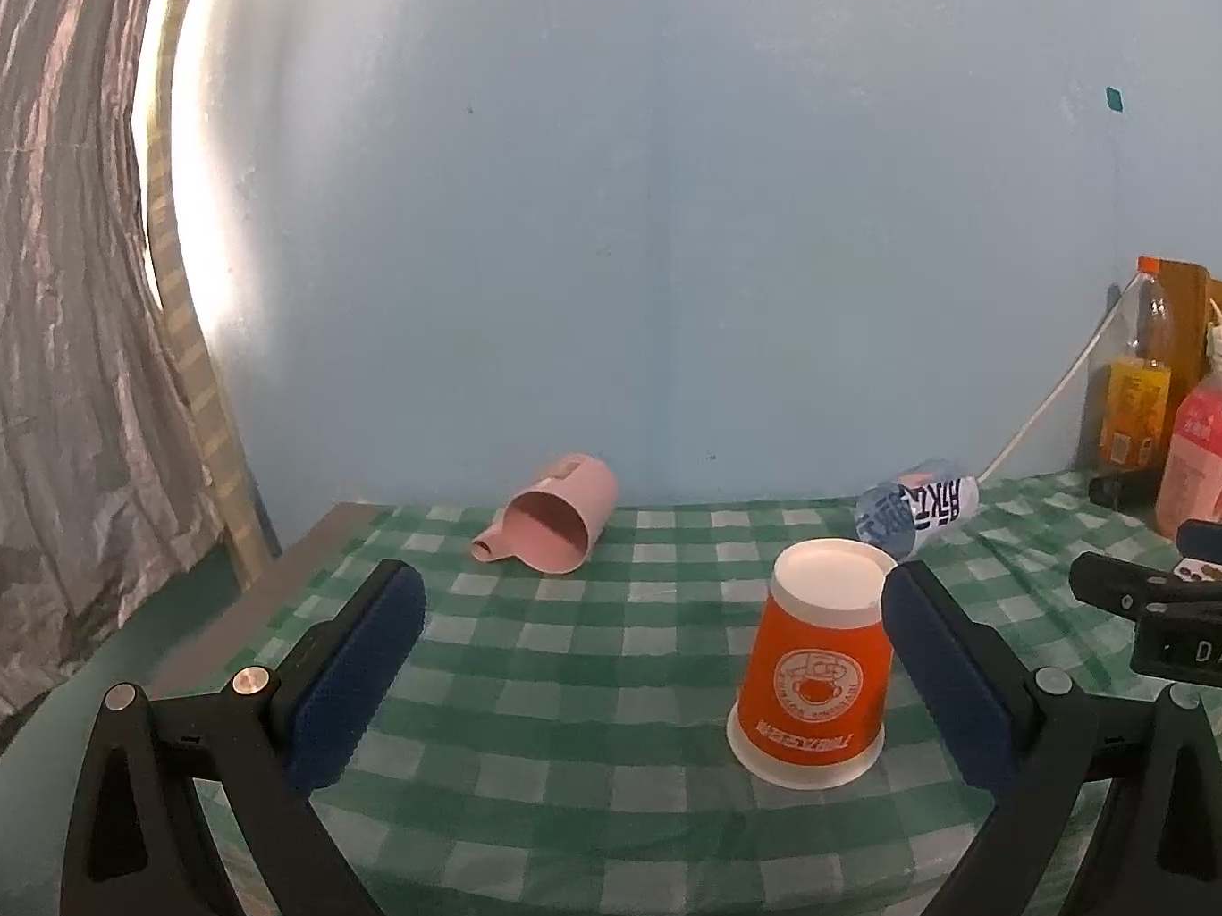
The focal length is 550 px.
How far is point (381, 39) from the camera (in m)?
0.42
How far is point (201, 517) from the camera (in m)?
0.46
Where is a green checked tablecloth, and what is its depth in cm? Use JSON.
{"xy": [583, 694], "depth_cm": 29.1}
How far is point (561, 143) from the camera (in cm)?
45.4
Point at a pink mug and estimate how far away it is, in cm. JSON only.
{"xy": [556, 525], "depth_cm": 43.8}
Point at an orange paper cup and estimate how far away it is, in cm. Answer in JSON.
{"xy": [811, 663], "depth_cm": 20.7}
